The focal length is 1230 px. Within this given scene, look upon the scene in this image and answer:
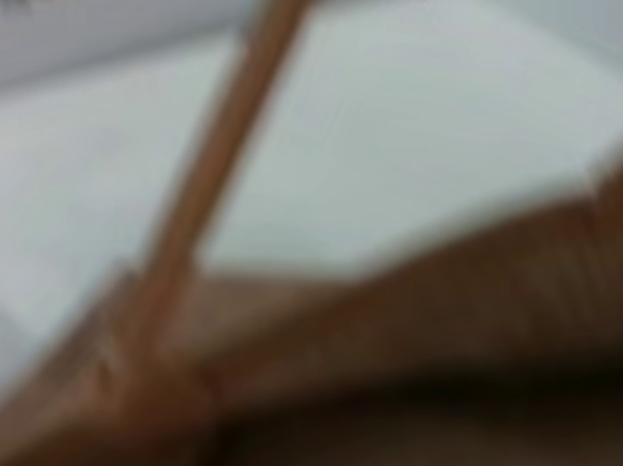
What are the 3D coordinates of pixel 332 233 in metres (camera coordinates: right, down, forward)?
(0.012, 0.000, 0.682)

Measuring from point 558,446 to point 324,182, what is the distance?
0.296 meters

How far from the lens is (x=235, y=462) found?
497 mm

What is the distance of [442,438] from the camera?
49.3 cm

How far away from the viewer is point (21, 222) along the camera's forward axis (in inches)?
29.91

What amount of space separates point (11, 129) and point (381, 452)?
0.516 metres

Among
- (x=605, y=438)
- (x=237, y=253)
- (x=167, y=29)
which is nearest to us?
(x=605, y=438)

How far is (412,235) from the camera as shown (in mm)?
668

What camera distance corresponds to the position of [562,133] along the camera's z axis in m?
0.746

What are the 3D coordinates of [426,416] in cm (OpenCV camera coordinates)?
(4.7, 7.5, 50.7)

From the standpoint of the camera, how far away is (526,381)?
51.5 cm

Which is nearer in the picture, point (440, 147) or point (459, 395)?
point (459, 395)

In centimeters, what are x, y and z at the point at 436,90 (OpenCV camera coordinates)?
(8.4, -9.6, 83.8)

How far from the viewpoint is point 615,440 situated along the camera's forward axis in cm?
47.9

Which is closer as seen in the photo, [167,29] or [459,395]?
[459,395]

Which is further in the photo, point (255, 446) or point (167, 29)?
point (167, 29)

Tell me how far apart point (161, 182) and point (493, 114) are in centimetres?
21.6

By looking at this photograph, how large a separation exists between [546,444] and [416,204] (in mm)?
239

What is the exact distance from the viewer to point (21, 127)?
35.87 inches

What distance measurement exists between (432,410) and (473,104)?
1.123 ft

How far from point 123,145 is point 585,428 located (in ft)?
1.497

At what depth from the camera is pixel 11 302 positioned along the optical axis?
672 mm

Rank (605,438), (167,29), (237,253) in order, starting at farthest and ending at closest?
(167,29)
(237,253)
(605,438)
